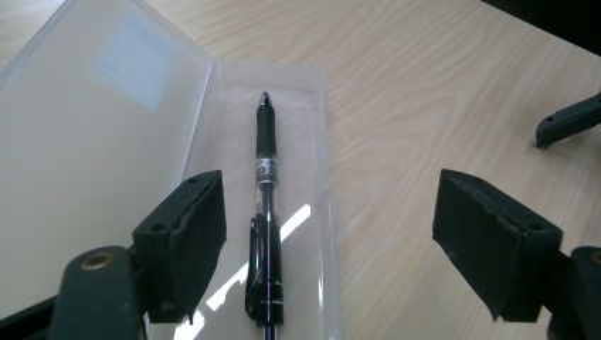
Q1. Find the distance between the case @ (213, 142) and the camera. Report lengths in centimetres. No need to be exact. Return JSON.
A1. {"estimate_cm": 18}

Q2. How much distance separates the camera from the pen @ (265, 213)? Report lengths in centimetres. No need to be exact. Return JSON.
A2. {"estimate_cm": 15}

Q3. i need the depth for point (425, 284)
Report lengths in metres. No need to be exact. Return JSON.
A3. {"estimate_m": 0.15}

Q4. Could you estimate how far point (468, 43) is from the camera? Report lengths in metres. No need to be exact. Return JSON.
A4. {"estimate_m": 0.29}

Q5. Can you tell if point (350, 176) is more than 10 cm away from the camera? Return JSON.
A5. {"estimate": true}

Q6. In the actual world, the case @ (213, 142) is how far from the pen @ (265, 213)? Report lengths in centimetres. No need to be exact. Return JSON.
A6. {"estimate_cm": 6}

